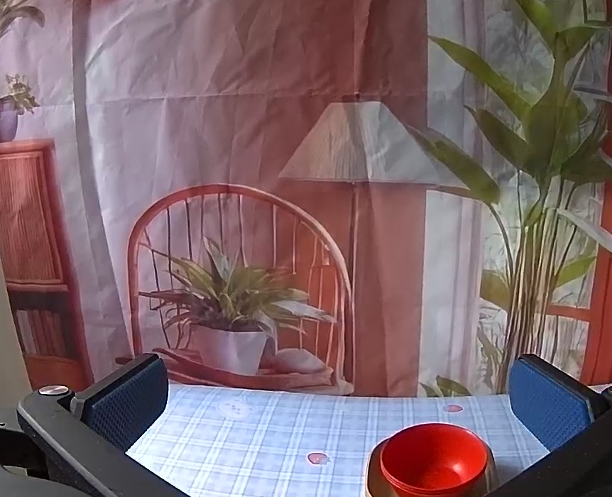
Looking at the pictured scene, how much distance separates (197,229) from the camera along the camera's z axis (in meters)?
0.832

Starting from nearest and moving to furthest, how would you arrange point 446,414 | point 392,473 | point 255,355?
point 392,473 < point 446,414 < point 255,355

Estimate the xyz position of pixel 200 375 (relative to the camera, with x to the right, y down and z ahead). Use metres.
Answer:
(-0.186, 0.224, 0.917)

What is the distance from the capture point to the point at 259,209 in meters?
0.802

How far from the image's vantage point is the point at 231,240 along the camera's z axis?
2.706 feet

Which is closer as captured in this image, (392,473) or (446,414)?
(392,473)

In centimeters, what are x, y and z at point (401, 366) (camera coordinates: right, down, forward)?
(15.2, 19.0, 84.2)

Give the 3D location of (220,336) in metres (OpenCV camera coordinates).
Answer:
(-0.142, 0.145, 0.878)

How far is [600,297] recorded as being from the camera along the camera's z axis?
2.389 ft

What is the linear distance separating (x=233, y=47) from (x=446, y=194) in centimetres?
37.3

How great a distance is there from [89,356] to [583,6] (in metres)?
1.034

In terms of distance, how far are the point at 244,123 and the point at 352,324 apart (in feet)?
1.136

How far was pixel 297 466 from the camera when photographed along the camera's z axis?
1.993ft

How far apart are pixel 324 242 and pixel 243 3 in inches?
14.59

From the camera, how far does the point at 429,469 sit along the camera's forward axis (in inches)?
22.70

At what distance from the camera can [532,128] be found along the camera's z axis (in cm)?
68.8

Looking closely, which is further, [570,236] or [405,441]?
[570,236]

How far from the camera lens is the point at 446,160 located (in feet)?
2.384

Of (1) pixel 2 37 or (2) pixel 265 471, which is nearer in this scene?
(2) pixel 265 471

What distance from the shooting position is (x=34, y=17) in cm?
79.0

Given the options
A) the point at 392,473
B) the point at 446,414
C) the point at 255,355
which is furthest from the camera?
the point at 255,355

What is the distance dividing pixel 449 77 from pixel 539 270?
0.311 metres

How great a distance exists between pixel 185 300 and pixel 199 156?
0.791 feet
